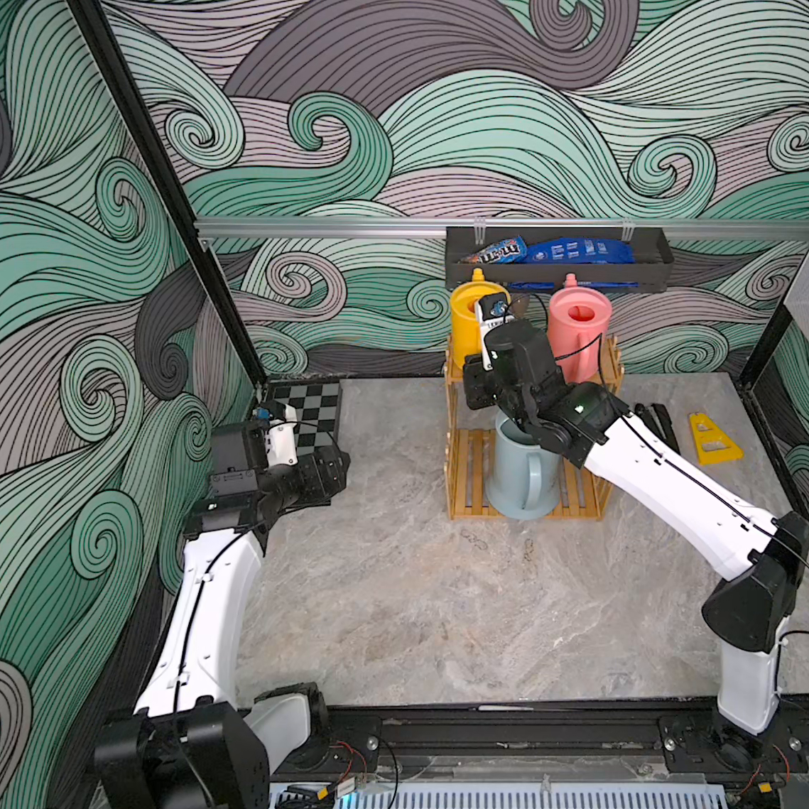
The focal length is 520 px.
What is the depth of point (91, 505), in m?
0.74
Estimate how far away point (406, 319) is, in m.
1.16
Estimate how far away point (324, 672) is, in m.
0.82
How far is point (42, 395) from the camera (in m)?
0.66
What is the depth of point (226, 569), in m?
0.49
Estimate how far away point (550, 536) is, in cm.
96.9
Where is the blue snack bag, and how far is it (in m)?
(559, 251), 0.942 m
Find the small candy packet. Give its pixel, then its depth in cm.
(508, 251), 93.4 cm
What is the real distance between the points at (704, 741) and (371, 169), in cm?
104.6
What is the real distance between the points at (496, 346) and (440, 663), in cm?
54.9
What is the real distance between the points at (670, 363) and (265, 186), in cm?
95.4
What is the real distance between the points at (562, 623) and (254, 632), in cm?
51.3
